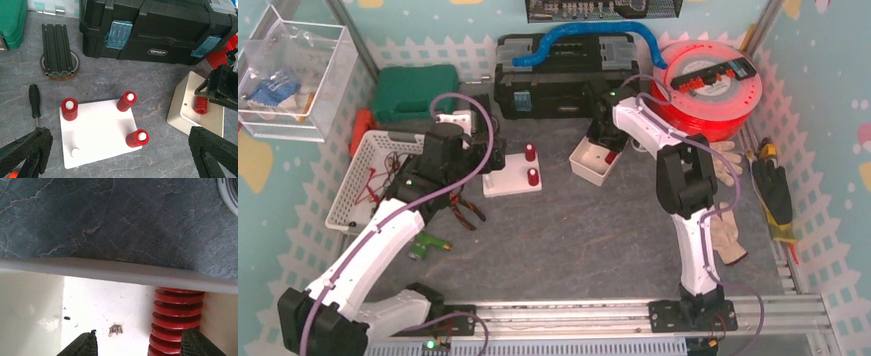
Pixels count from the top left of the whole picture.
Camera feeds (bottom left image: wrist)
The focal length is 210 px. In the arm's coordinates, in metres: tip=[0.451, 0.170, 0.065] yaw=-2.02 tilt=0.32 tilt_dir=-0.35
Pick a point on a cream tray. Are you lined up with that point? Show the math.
Cream tray: pixel (14, 319)
Where the gripper would land: (136, 312)
Gap right in the picture ≈ -0.056 m
Gap up in the picture ≈ 0.013 m (as if seen from straight overhead; perspective puts the point's pixel below the landing spot)
Picture right, in the arm's axes = (cos(yaw), sin(yaw)) = (cos(-2.02), sin(-2.02)) = (-0.434, -0.901)
Picture up, in the arm's axes = (-sin(yaw), cos(yaw)) = (0.901, -0.434)
Move = gap right × picture right + gap up × picture up = -0.056 × (-0.434, -0.901) + 0.013 × (0.901, -0.434) = (0.036, 0.045) m
Target = tip + move = (0.451, 0.170) + (0.036, 0.045) = (0.487, 0.215) m
Distance to move = √(0.036² + 0.045²) = 0.058 m
Lined up (within 0.02 m)? 0.058 ≥ 0.02, so no
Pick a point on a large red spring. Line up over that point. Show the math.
Large red spring: pixel (174, 329)
Where the gripper would land: (136, 312)
Gap right in the picture ≈ 0.023 m
Gap up in the picture ≈ -0.001 m
Picture right, in the arm's axes = (cos(yaw), sin(yaw)) = (cos(-2.02), sin(-2.02)) = (-0.434, -0.901)
Picture up, in the arm's axes = (-sin(yaw), cos(yaw)) = (0.901, -0.434)
Move = gap right × picture right + gap up × picture up = 0.023 × (-0.434, -0.901) + (-0.001) × (0.901, -0.434) = (-0.011, -0.020) m
Target = tip + move = (0.451, 0.170) + (-0.011, -0.020) = (0.440, 0.150) m
Distance to move = √((-0.011)² + (-0.020)²) = 0.023 m
Lined up to begin with (within 0.02 m)? 0.023 ≥ 0.02, so no
